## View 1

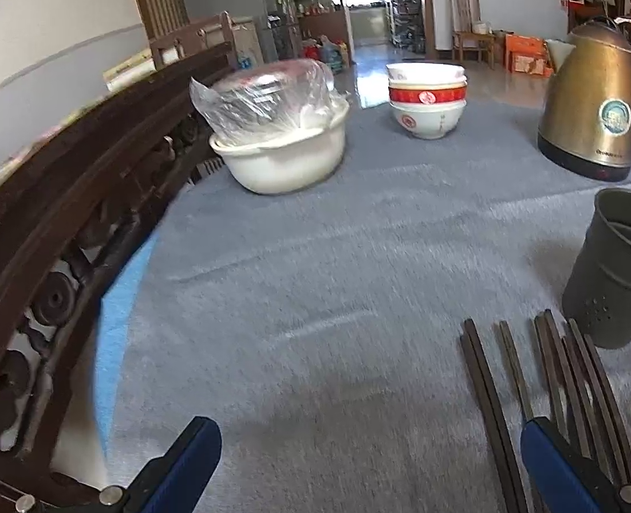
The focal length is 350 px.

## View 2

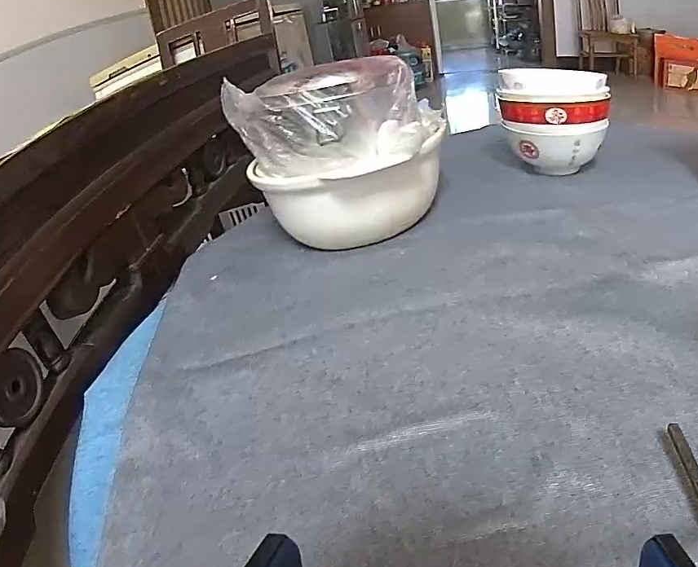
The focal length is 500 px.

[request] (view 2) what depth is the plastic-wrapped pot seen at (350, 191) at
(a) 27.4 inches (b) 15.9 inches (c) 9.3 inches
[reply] b
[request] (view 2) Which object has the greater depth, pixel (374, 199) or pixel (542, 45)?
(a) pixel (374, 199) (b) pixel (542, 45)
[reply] b
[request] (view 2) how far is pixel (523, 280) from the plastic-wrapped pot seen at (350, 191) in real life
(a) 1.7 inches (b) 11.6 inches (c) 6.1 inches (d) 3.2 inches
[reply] c
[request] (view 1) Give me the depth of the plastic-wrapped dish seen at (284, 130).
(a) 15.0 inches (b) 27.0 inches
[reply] a
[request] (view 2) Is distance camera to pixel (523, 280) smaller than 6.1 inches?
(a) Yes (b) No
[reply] b
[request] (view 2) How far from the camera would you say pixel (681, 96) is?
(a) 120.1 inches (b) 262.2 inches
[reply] a
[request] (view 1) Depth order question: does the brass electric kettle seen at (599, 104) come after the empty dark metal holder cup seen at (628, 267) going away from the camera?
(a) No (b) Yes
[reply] b
